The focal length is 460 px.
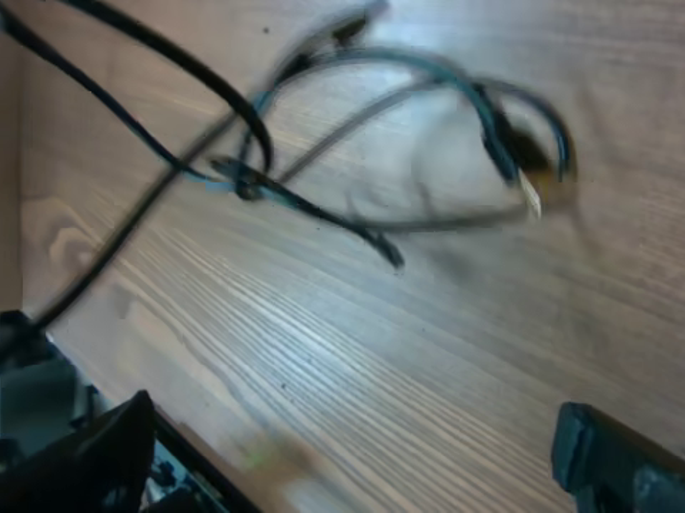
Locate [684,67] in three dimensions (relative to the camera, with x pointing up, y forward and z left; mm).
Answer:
(91, 213, -164)

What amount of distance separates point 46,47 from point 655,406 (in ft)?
2.487

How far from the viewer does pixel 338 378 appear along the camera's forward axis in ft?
1.235

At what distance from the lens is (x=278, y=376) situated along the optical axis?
0.421 meters

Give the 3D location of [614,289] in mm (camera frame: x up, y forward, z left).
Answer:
(-18, 244, -148)

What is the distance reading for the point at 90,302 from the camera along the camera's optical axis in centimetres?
63.9

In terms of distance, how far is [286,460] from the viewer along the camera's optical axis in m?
0.430

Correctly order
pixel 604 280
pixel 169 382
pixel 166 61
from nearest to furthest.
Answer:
pixel 604 280 → pixel 166 61 → pixel 169 382

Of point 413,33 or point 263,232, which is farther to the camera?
point 263,232

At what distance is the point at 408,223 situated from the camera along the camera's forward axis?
31.7 cm

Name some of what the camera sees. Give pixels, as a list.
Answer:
- blurred cables (490,126)

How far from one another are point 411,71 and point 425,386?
0.709ft

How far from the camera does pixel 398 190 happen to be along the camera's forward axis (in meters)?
0.319

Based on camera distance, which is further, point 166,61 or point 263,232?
point 166,61

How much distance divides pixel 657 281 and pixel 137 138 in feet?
1.638

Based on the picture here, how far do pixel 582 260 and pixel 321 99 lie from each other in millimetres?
216

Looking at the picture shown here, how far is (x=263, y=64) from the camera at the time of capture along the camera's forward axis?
383mm

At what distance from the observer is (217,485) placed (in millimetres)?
492
